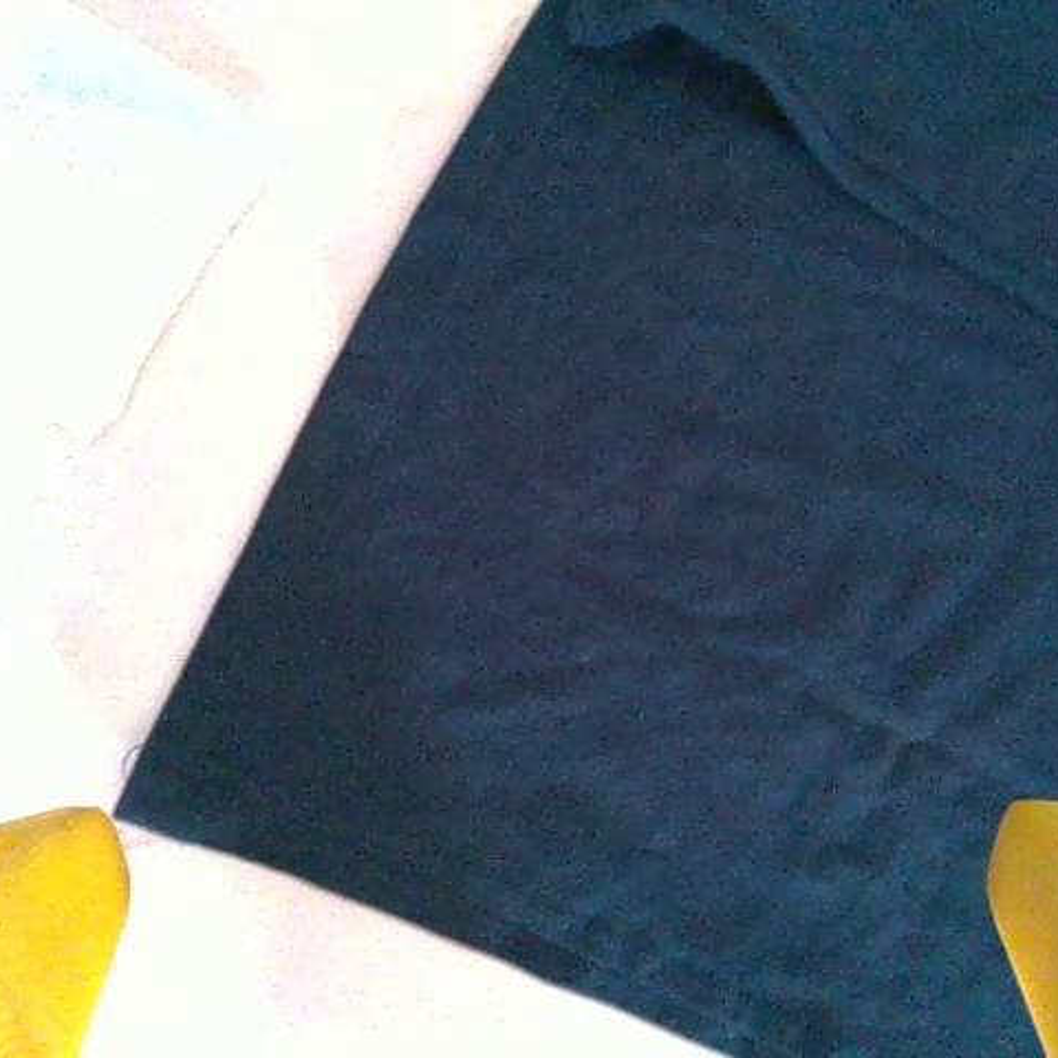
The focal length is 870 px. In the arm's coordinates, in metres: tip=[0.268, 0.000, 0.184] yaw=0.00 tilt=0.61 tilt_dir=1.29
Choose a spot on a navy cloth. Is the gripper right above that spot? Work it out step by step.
Navy cloth: pixel (752, 512)
Where the gripper would land: (447, 719)
Gap right in the picture ≈ 0.097 m
Gap up in the picture ≈ 0.063 m
Picture right, in the arm's axes = (cos(yaw), sin(yaw)) = (cos(0.00), sin(0.00)) = (1.000, 0.000)
Picture up, in the arm's axes = (-sin(yaw), cos(yaw)) = (0.000, 1.000)
Move = gap right × picture right + gap up × picture up = 0.097 × (1.000, 0.000) + 0.063 × (0.000, 1.000) = (0.097, 0.063) m
Goal = tip + move = (0.268, 0.000) + (0.097, 0.063) = (0.365, 0.063) m
Distance to move = √(0.097² + 0.063²) = 0.116 m
Lined up (within 0.02 m)? 0.116 ≥ 0.02, so no
